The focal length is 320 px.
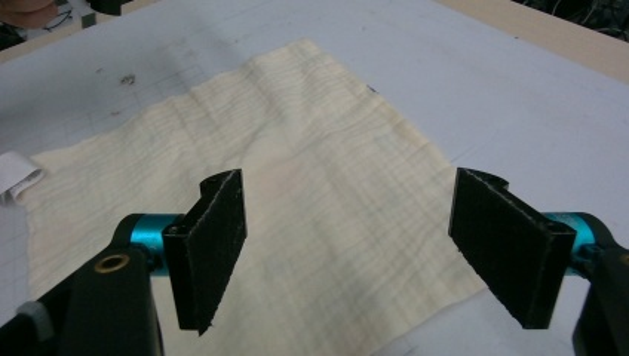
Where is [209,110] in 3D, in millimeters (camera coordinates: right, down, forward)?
(-97, -62, 300)

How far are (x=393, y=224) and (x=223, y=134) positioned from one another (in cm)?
16.2

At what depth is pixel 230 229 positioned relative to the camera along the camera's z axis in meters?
0.093

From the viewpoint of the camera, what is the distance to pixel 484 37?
1.019 feet

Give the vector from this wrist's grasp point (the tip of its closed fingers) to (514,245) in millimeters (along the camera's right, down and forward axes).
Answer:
(37, 9, -39)

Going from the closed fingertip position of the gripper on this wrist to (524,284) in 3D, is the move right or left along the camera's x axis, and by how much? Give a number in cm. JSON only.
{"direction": "right", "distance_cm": 3.8}

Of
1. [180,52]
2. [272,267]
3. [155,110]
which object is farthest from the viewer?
[180,52]

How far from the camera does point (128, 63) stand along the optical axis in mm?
374

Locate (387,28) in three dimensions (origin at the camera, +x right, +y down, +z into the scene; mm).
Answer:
(79, -159, 343)

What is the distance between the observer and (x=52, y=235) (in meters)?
0.237

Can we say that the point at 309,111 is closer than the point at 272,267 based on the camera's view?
No

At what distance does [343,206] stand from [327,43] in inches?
7.99

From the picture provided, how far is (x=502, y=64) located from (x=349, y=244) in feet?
0.717

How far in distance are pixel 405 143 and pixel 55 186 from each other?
0.945 ft

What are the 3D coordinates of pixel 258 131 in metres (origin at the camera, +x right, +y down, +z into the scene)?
(-0.047, -0.039, 0.273)

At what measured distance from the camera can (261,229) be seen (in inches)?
8.49

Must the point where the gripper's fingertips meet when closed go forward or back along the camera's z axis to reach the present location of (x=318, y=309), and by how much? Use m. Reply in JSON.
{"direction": "forward", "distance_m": 0.068}

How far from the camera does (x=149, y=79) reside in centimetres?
34.6

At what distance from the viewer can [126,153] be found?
279 mm

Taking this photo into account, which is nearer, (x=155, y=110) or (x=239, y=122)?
(x=239, y=122)

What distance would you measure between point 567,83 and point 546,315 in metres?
0.267

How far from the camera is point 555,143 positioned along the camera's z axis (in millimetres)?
226

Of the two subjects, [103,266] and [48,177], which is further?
[48,177]

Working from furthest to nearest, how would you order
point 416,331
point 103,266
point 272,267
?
1. point 272,267
2. point 416,331
3. point 103,266

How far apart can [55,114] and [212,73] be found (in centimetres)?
16.7

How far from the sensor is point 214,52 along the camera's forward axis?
14.24 inches

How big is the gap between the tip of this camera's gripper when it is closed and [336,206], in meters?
0.107
